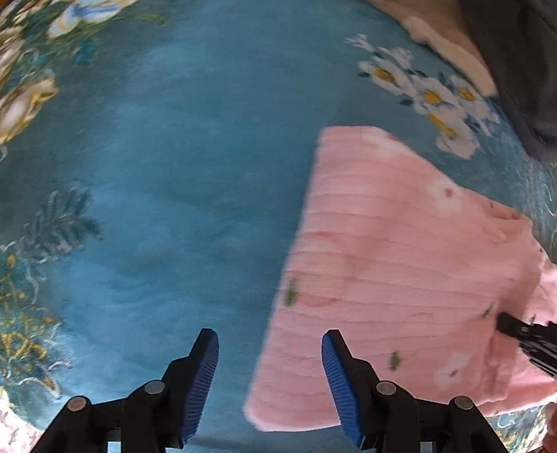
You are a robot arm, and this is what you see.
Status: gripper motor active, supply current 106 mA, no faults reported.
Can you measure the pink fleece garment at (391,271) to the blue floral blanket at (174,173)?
19.0 cm
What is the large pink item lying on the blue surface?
It is a piece of folded soft cloth, apparently a garment.
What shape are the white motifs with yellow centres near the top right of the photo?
Flower-shaped
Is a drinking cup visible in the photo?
No, none is visible.
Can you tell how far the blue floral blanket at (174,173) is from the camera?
20.6 cm
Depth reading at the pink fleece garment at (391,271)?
20.1 cm
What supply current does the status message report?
106 mA
